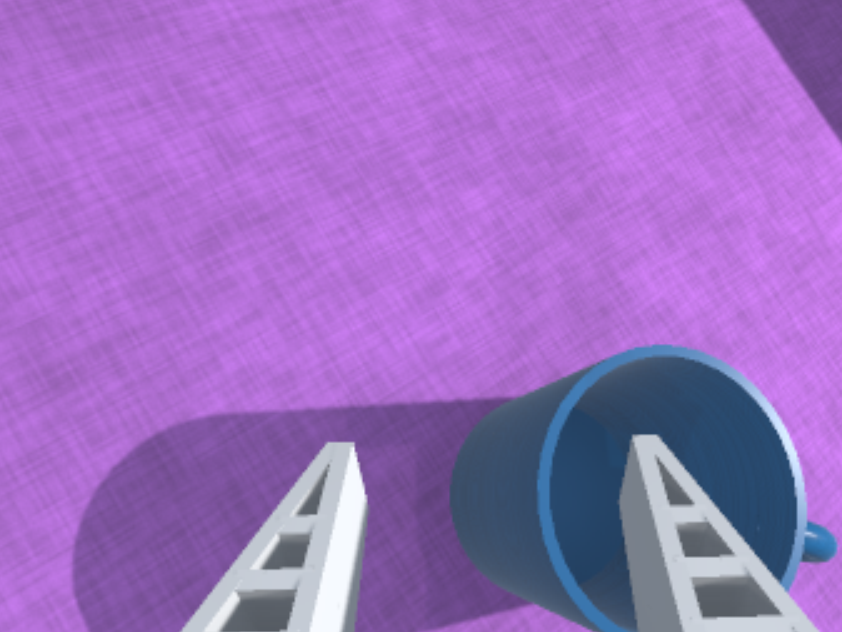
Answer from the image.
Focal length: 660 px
**Question:** Is the target, the mug, left or right of where the fingers are?
A. right B. left
**Answer:** A

**Question:** What's the depth to the mug?
A. 8.5 cm B. 26.1 cm C. 14.9 cm D. 4.9 cm
**Answer:** B

